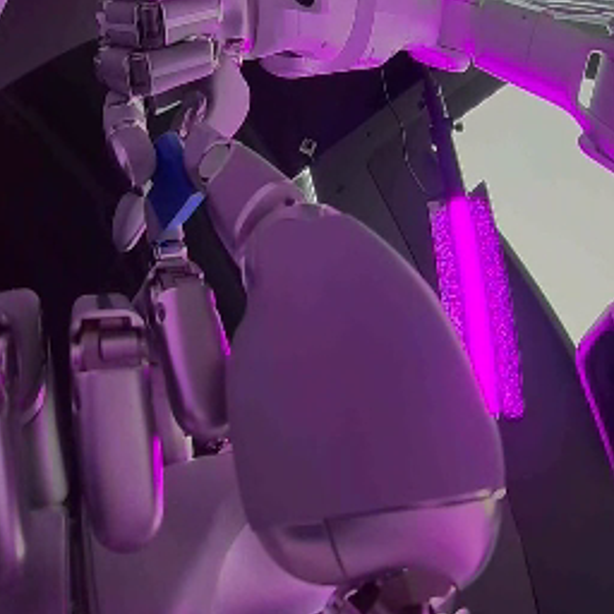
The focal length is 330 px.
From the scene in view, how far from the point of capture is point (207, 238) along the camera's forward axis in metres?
1.100

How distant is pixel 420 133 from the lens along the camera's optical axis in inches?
89.89

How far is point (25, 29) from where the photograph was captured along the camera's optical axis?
0.691ft

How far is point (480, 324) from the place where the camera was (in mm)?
583

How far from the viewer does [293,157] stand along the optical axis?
117.43 inches

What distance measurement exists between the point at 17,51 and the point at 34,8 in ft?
0.222

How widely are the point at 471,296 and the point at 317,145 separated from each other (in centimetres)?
263.4

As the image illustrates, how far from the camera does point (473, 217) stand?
611mm

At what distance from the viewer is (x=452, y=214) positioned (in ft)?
2.070

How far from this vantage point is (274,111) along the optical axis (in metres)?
2.628

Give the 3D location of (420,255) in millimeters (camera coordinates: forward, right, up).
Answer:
(1899, 689, 234)

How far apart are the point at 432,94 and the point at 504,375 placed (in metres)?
0.492

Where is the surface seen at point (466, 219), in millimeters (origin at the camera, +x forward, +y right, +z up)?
(617, 328, 133)

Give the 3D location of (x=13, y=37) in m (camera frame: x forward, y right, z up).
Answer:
(0.198, -0.307, 0.231)

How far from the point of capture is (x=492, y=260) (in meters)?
0.587
